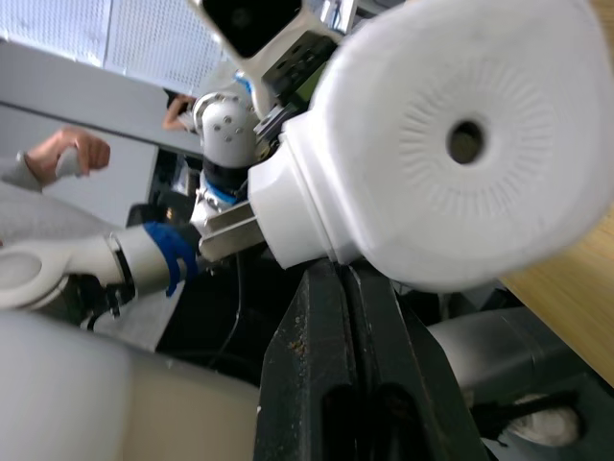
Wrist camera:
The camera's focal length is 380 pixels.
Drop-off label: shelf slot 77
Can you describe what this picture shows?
A white plastic bottle-like object is held up close by dark gripper fingers, with white robot arms with blue bands, part of a person and a wooden surface around it.
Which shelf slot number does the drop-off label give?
The label gives shelf slot 77.
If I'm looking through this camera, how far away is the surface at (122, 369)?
0.23 meters
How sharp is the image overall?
It is rather soft, and the background looks blurry.
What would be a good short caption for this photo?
Robot grippers with a white plastic bottle
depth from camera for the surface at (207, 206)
0.35 meters
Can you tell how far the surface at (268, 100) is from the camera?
0.19 meters
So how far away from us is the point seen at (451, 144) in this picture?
0.08 meters
